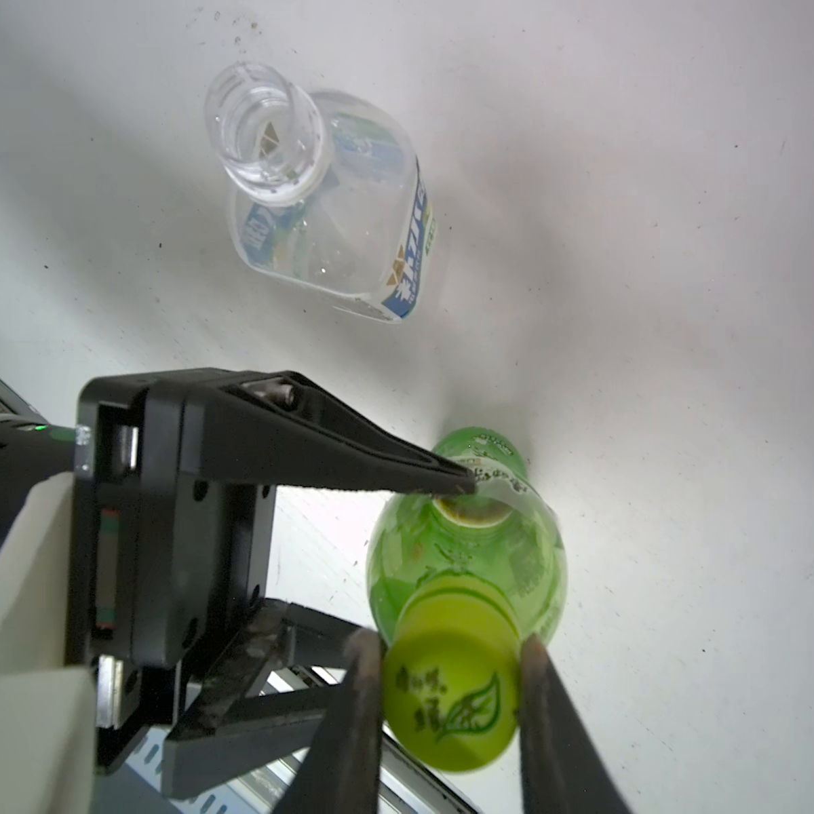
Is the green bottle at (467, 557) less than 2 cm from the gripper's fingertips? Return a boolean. False
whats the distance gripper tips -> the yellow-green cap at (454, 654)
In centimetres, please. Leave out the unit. 0.8
